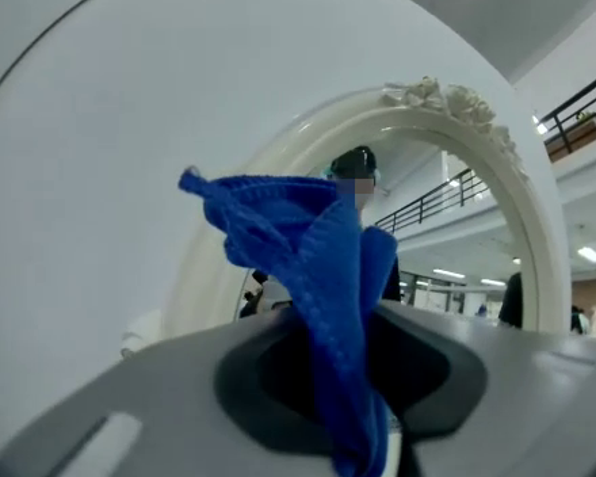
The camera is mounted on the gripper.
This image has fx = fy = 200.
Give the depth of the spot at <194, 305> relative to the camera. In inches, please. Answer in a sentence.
In this image, the depth of the spot at <194, 305> is roughly 6.6 inches.

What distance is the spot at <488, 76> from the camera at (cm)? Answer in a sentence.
The distance from the camera to the spot at <488, 76> is 34.2 centimeters.

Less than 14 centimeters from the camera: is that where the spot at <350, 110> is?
no

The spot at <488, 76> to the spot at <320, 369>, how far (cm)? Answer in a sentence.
Going straight from the spot at <488, 76> to the spot at <320, 369> covers 85.2 centimeters.

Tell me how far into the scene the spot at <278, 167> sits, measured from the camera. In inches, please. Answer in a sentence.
The spot at <278, 167> sits 7.0 inches from the camera.

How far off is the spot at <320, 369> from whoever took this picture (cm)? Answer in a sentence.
The spot at <320, 369> lies at roughly 8.9 centimeters from the camera.

